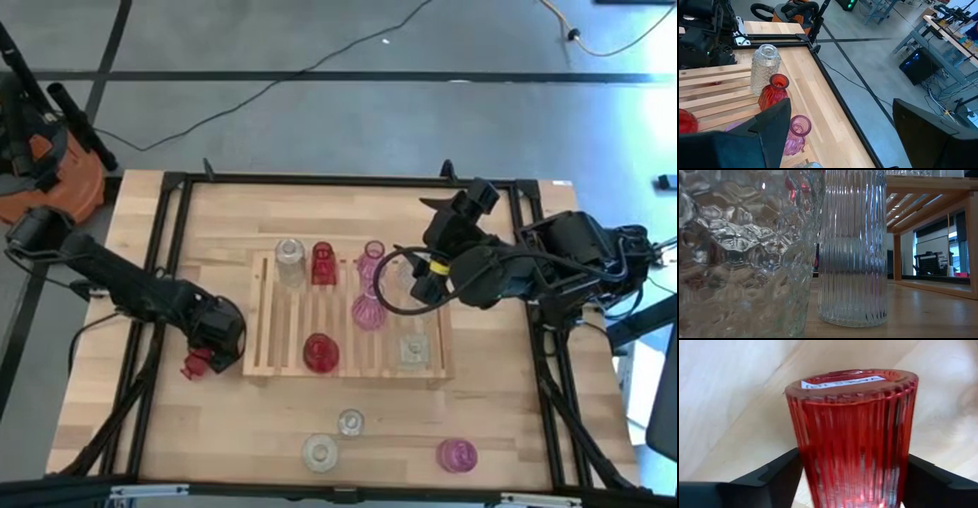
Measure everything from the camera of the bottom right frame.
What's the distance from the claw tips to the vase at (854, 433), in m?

0.049 m

